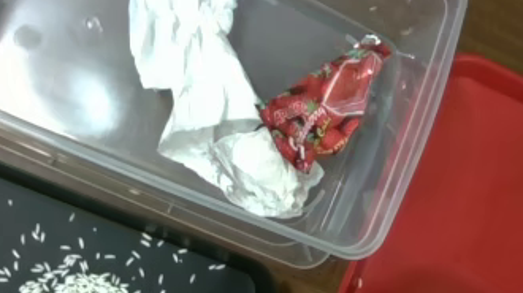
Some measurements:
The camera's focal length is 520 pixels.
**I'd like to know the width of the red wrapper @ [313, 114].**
4.9 cm

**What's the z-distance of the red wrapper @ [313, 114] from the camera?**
35.5 cm

